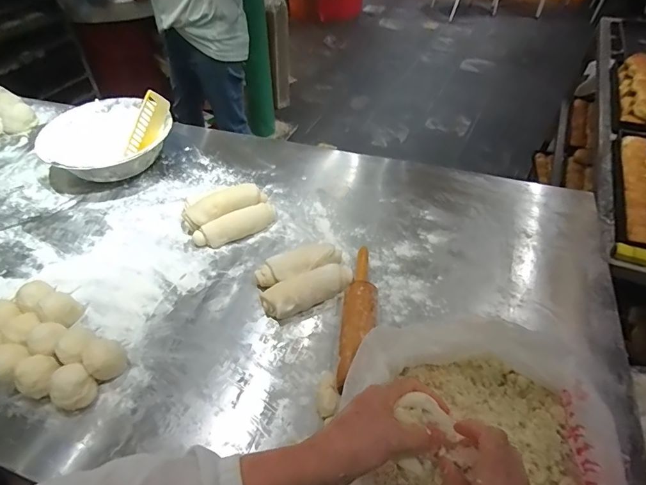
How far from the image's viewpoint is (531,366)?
0.47 metres

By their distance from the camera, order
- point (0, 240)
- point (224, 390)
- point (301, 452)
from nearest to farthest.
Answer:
point (301, 452), point (224, 390), point (0, 240)

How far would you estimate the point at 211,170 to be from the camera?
2.886 feet

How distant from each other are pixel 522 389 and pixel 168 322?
51.1 cm

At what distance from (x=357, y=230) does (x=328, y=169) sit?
7.28 inches

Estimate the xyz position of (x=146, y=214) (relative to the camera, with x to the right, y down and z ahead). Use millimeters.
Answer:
(-356, -57, 779)

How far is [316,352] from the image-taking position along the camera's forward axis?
1.886 ft

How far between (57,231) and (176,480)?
0.64m

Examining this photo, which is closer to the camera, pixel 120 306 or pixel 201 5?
pixel 120 306

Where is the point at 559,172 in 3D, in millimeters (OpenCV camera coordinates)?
(871, -254, 1528)

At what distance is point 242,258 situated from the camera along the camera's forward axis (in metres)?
0.69

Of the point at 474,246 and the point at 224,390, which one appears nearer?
the point at 224,390

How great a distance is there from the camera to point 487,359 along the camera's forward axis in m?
0.53

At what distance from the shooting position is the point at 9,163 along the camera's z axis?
0.90 m

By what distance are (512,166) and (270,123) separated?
4.552ft

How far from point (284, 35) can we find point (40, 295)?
2.30 meters

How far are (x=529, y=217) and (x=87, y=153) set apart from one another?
100.4 centimetres

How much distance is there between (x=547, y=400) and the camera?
1.633 ft

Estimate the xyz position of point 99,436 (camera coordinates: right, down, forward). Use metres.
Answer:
(-0.286, 0.248, 0.478)

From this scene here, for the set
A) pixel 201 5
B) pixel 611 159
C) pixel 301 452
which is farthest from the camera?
pixel 201 5

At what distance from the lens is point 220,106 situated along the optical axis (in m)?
1.56

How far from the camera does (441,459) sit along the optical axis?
1.177 ft

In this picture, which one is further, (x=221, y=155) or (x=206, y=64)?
(x=206, y=64)
